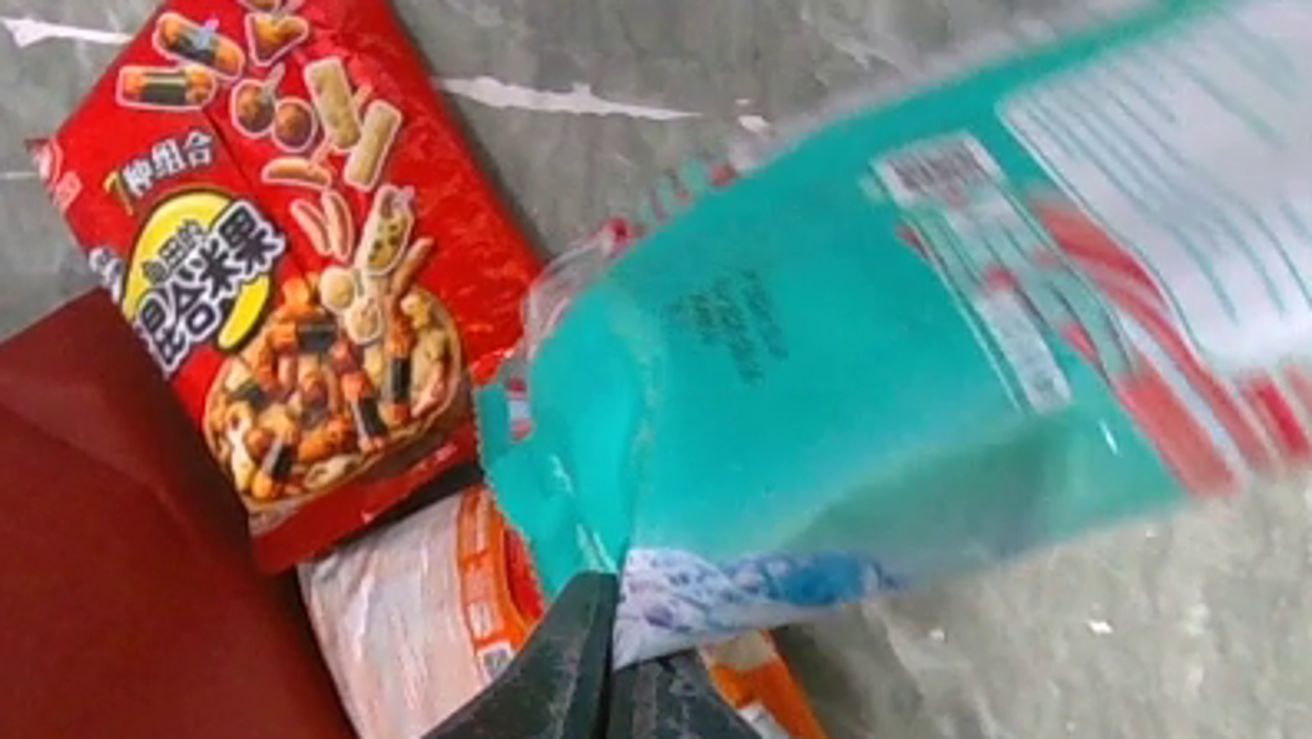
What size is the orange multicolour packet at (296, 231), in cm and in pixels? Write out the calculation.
Actual size ≈ 12.8 cm
Endpoints: (166, 0), (433, 474)
Apparent size = √((433 - 166)² + (474 - 0)²) = 544 px
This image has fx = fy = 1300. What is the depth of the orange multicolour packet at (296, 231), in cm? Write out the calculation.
Depth = focal length · actual size / apparent size = 1300 · 12.8 / 544 = 30.6 cm
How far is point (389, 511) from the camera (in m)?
0.347
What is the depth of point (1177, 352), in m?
0.113
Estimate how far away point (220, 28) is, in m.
0.297
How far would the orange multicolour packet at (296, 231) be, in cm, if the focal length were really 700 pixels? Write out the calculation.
Depth = focal length · actual size / apparent size = 700 · 12.8 / 544 = 16.5 cm
